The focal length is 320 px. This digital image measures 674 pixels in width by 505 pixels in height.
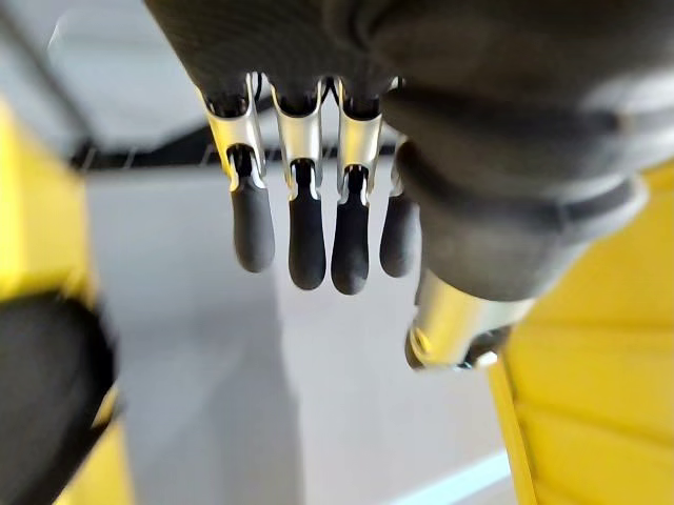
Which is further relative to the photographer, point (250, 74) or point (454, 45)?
point (250, 74)

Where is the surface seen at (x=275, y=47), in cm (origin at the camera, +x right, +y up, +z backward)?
(-1.5, 4.4, -6.5)

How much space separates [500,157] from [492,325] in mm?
53

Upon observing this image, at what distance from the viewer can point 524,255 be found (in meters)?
0.066

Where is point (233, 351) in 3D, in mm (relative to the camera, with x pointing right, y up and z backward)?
(-236, -188, -665)

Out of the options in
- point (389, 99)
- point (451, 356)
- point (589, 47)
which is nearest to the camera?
point (589, 47)

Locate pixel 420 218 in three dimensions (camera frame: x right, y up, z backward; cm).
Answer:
(1.7, 1.0, -7.4)

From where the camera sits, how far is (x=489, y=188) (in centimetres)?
6.0

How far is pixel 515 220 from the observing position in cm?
6.2

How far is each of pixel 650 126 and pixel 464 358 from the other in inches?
3.22

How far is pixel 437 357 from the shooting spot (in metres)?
0.111

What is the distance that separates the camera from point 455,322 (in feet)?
0.302

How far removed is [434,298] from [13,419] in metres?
0.283

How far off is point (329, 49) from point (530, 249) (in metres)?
0.057

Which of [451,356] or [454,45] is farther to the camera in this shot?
[451,356]

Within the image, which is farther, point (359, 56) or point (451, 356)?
point (451, 356)

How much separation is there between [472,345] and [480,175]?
6.2 centimetres

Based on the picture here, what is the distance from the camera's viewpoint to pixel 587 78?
4.4 centimetres

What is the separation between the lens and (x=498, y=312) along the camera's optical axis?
0.278ft

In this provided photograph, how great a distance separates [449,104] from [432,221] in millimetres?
24

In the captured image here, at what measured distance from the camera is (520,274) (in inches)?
2.76

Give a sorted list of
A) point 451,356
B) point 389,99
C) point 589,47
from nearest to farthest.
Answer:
1. point 589,47
2. point 389,99
3. point 451,356

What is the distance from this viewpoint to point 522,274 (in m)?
0.070
